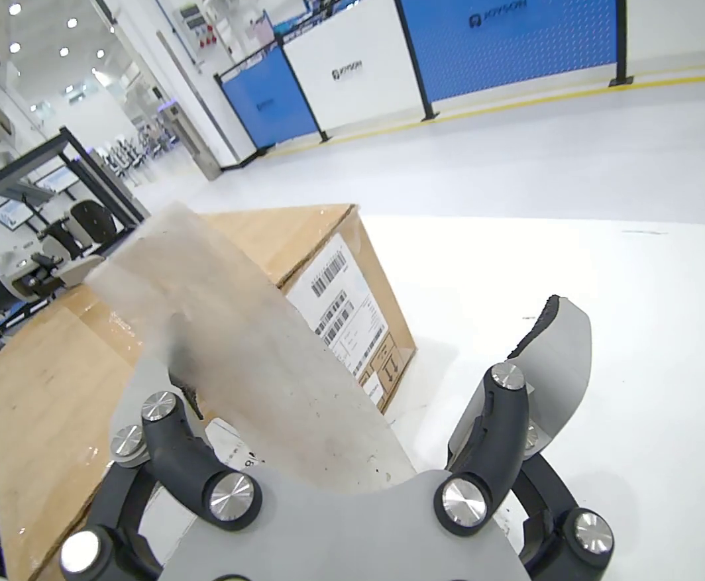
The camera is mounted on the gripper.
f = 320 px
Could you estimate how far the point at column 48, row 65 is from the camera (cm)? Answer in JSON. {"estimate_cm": 390.0}
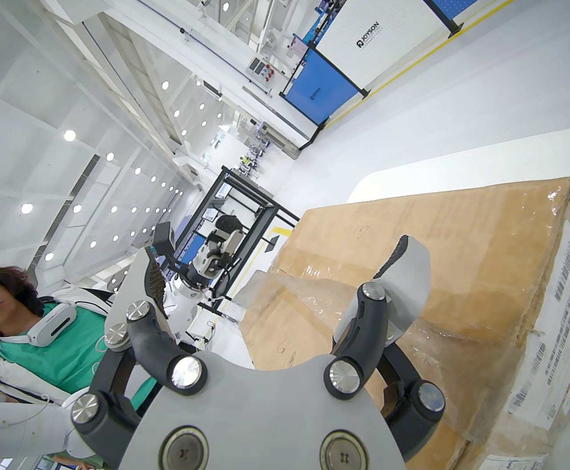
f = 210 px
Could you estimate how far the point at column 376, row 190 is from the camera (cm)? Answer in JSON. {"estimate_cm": 52.2}
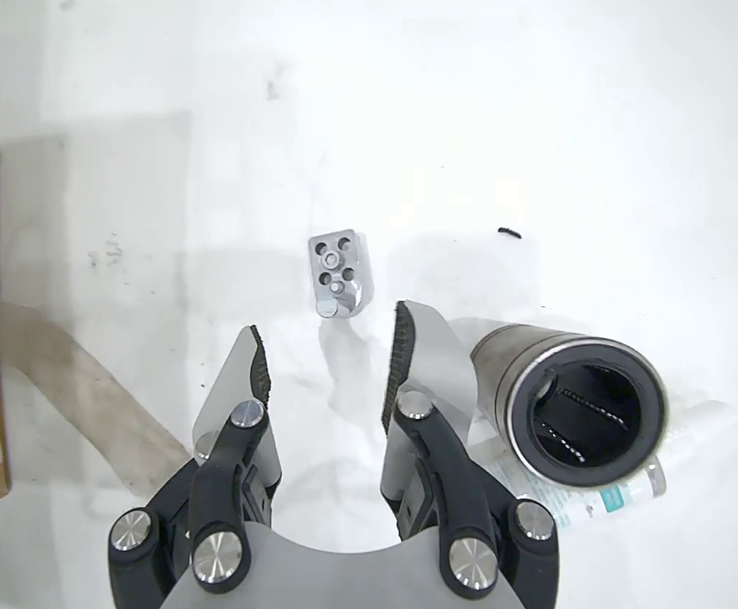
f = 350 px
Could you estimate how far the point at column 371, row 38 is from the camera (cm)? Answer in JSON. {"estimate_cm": 18.4}
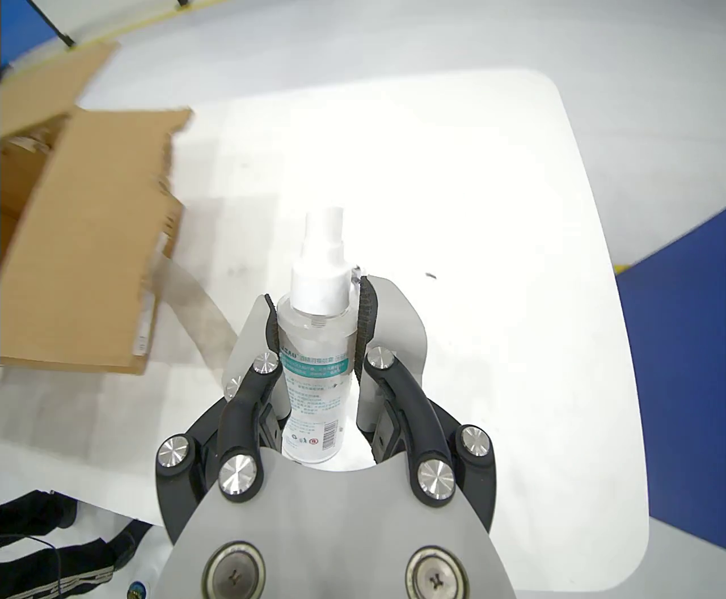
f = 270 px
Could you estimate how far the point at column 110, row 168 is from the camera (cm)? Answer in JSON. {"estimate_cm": 21.9}
